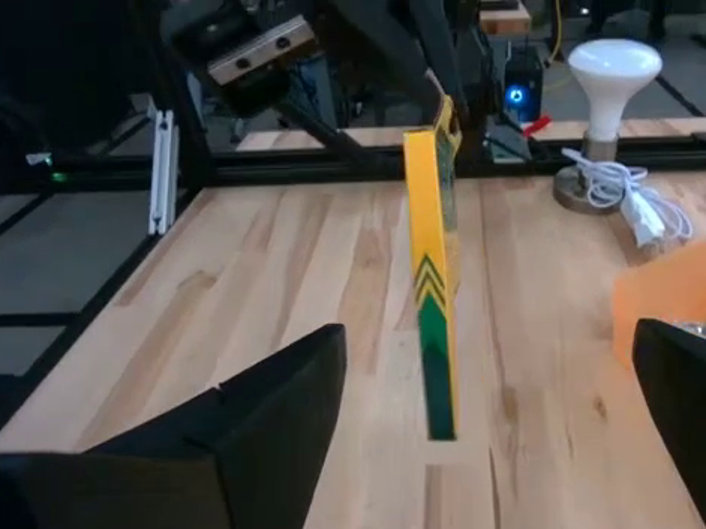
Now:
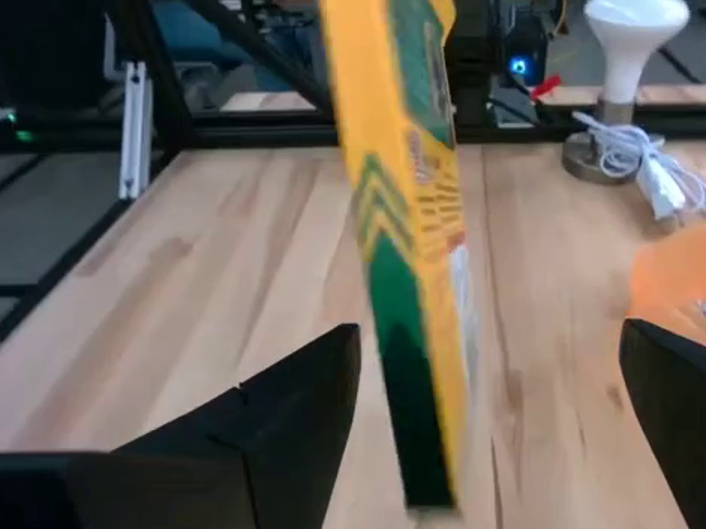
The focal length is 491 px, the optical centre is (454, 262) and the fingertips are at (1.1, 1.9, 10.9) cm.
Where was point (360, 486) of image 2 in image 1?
[375, 490]
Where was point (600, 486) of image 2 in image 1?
[586, 486]
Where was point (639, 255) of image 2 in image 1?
[620, 280]
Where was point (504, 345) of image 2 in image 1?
[500, 365]
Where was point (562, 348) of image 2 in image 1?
[553, 366]
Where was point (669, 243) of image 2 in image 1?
[647, 269]
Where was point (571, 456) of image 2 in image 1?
[560, 460]
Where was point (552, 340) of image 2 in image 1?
[543, 360]
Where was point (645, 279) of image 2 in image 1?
[625, 302]
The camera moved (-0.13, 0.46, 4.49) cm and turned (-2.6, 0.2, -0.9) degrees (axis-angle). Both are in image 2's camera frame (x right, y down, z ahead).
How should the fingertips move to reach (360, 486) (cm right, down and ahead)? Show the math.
Match in image 1: (375, 490)
Lens distortion: small
Corrected for the turn = (375, 490) rotated by (2.6, -0.2, 0.9) degrees = (371, 462)
Disparity in y = 462 - 486 = -24 px
Pixels from centre = 462 - 262 = 200 px
Depth = (focal length * move down - pixels from centre * move ahead) / disparity = (491 * 0.46 - 200 * 4.49) / (-24) = (225.86 - 898) / (-24) = -672.14 / (-24) = 28.0 cm
Right of the camera = (x - centre x) * depth / focal length = (360 - 454) * 28.0 / 491 = -5.4 cm
Down from the camera = (y - centre y) * depth / focal length = (486 - 262) * 28.0 / 491 = 12.8 cm
Offset = (right, down, depth) - fingertips = (-5.4, 12.8, 28.0) - (1.1, 1.9, 10.9) = (-6.5, 10.9, 17.1) cm
Between the fingers? no
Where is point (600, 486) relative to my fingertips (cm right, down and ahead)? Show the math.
Match in image 1: (586, 486)
Lens distortion: small
Corrected for the turn = (586, 486) rotated by (2.6, -0.2, 0.9) degrees = (578, 461)
Disparity in y = 461 - 486 = -25 px
Pixels from centre = 461 - 262 = 199 px
Depth = (focal length * move down - pixels from centre * move ahead) / disparity = (491 * 0.46 - 199 * 4.49) / (-25) = (225.86 - 893.51) / (-25) = -667.65 / (-25) = 26.7 cm
Right of the camera = (x - centre x) * depth / focal length = (600 - 454) * 26.7 / 491 = 7.9 cm
Down from the camera = (y - centre y) * depth / focal length = (486 - 262) * 26.7 / 491 = 12.2 cm
Offset = (right, down, depth) - fingertips = (7.9, 12.2, 26.7) - (1.1, 1.9, 10.9) = (6.8, 10.3, 15.8) cm
Between the fingers? no
